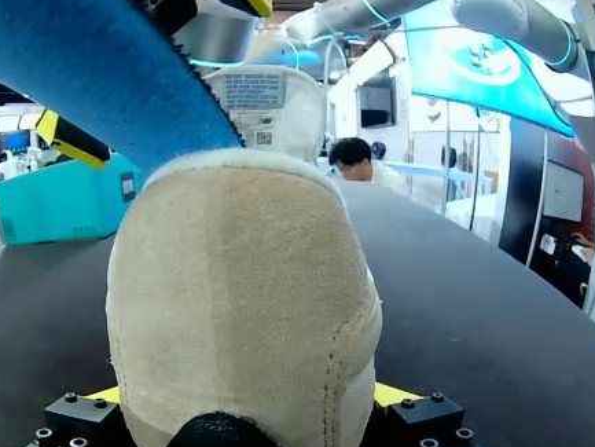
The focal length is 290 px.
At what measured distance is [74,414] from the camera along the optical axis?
48mm

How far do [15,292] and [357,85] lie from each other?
595.2 cm

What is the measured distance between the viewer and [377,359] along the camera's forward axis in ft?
0.546

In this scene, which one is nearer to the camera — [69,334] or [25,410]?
[25,410]

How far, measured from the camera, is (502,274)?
304 mm

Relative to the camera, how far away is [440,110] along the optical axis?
12.152 ft

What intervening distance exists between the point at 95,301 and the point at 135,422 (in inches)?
8.61

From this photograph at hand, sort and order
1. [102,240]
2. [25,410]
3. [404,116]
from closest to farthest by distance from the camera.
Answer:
[25,410]
[102,240]
[404,116]

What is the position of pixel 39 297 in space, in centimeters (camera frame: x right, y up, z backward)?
(-26.9, -6.7, -20.8)

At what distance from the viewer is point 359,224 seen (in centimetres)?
48.3

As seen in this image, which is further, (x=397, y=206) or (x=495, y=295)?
(x=397, y=206)

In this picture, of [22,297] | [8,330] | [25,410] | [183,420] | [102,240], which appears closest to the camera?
[183,420]

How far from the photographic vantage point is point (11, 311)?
0.176 m

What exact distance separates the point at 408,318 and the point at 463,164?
12.298 feet

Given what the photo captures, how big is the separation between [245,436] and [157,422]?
0.023 metres

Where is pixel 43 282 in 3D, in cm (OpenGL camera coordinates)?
(-29.9, -5.8, -24.2)

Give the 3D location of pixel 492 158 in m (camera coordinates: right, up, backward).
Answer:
(2.092, 0.770, -2.551)

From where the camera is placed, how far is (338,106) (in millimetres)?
5534

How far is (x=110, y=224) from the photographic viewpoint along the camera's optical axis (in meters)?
0.419

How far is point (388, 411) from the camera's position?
70 millimetres

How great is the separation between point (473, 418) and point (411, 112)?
524.5 cm

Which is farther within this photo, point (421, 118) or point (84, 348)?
point (421, 118)
